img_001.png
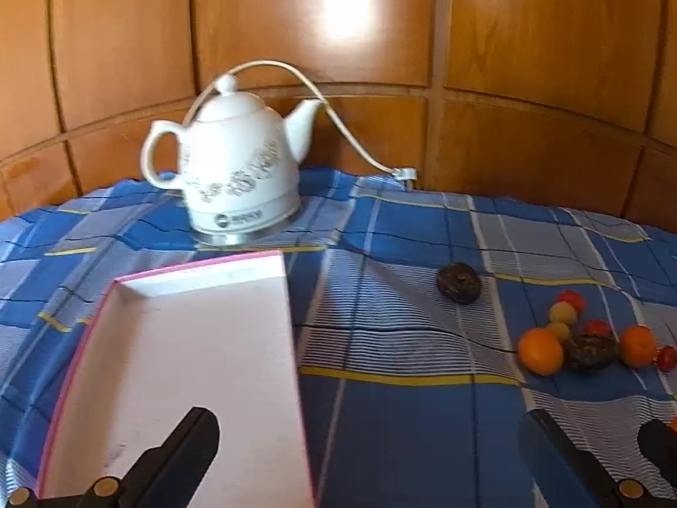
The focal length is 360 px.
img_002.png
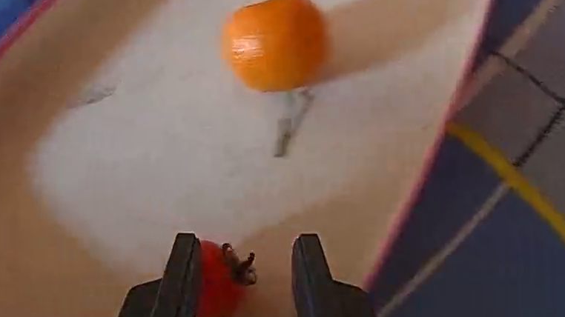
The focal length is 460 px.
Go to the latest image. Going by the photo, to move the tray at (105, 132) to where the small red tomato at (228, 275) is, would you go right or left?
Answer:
Right.
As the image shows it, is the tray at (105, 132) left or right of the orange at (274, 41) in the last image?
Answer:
Left.
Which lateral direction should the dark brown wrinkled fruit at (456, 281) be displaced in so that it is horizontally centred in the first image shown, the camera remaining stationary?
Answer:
Left.
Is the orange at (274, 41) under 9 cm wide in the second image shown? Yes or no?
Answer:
Yes.
